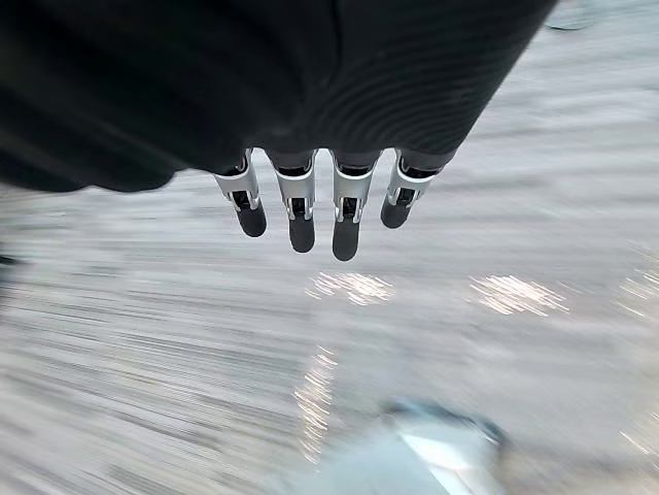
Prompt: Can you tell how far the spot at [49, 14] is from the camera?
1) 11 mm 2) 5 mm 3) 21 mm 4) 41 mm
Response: 4

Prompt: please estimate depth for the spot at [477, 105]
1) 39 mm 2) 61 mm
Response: 2

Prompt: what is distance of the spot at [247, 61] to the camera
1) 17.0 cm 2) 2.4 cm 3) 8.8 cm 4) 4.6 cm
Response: 4

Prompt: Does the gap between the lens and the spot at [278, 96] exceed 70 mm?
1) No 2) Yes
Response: 1

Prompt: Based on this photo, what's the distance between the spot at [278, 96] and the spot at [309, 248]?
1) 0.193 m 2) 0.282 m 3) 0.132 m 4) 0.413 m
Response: 3

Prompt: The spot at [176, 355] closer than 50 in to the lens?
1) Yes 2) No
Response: 1

